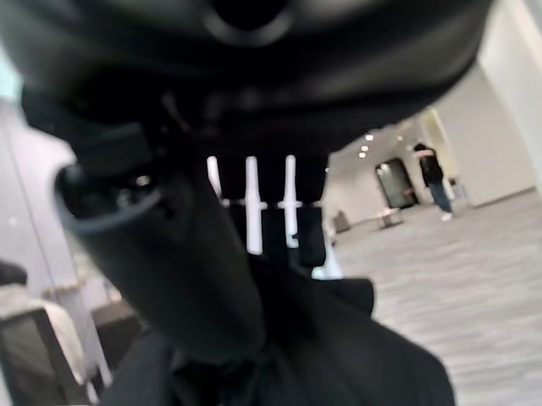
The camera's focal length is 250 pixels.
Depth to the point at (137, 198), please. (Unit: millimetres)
It's about 63 millimetres away.
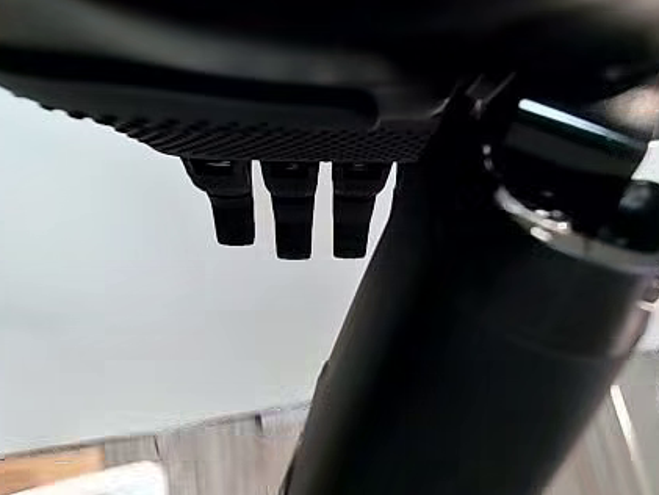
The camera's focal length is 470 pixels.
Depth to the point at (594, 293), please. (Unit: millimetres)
It's about 64 millimetres away.
